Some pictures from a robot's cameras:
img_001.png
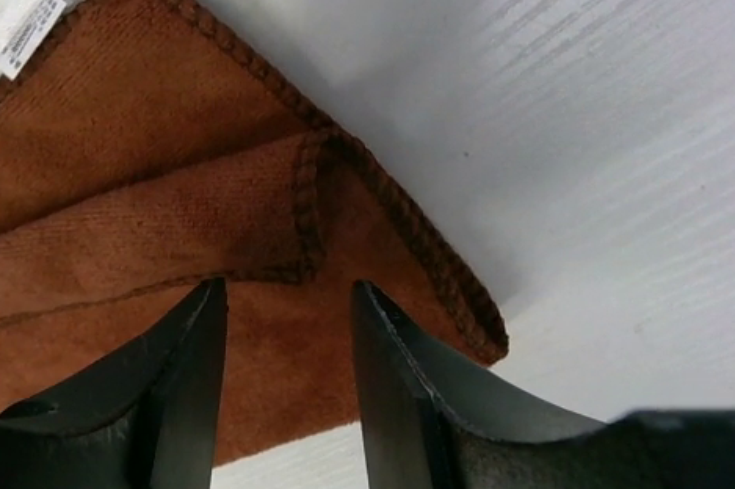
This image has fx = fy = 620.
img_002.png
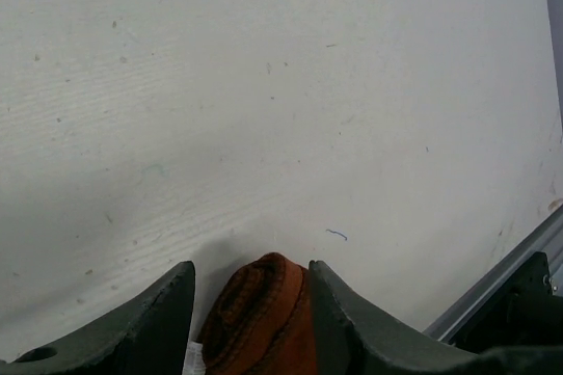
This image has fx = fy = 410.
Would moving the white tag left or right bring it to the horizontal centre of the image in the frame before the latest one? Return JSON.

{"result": "right"}

